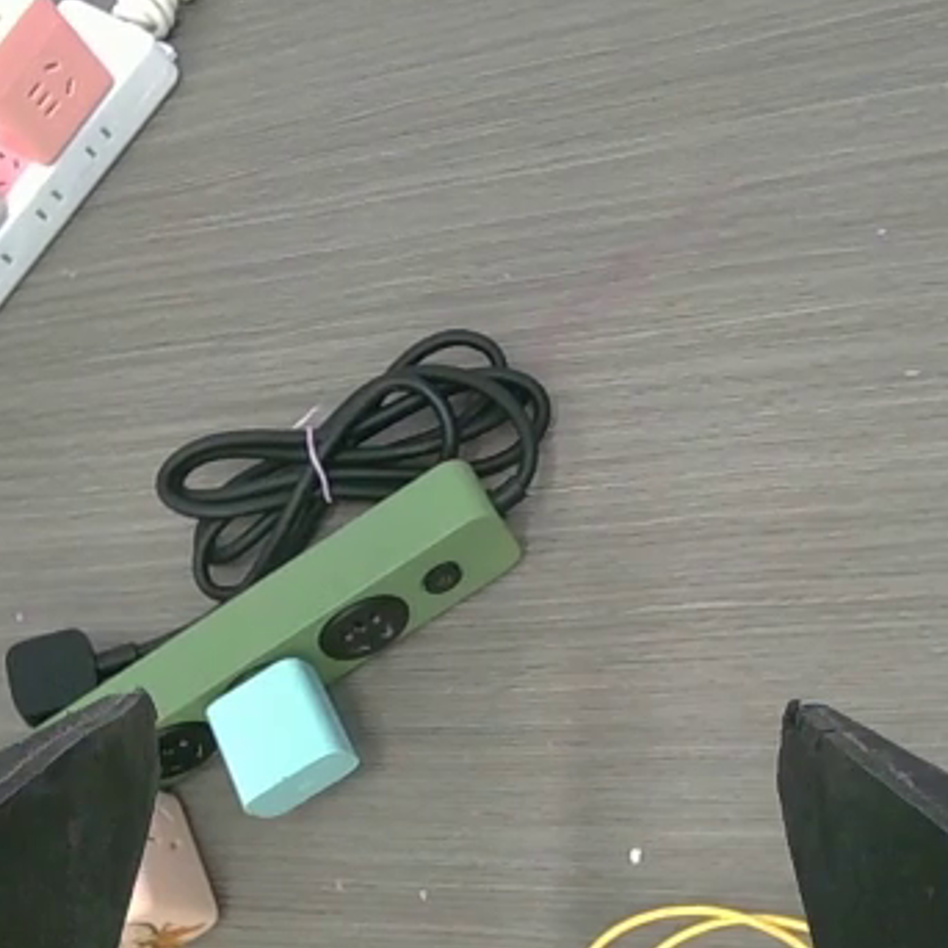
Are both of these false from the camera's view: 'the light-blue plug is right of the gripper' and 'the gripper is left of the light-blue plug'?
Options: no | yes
yes
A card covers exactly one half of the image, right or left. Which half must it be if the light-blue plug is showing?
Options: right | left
right
